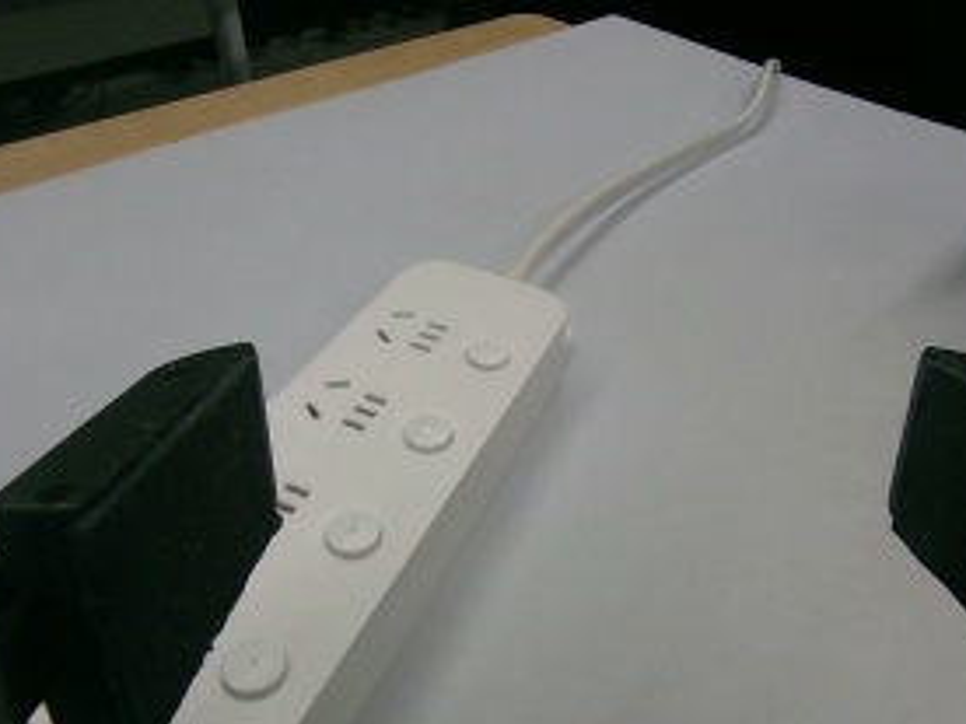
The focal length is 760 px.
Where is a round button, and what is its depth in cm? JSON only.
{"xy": [253, 673], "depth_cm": 17.1}
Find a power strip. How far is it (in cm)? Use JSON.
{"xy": [407, 410], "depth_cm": 23.8}
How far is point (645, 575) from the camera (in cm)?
23.7
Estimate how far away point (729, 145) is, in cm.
47.2
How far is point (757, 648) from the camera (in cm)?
22.0
